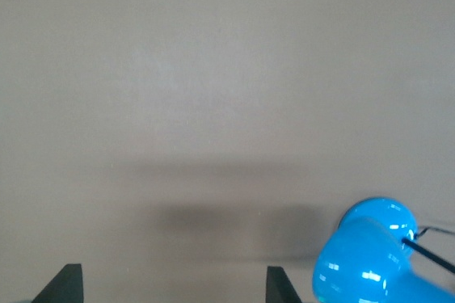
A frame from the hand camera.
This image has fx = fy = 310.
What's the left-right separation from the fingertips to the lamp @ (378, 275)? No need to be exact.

8 inches right

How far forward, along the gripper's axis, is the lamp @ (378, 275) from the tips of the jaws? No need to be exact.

approx. 5 inches

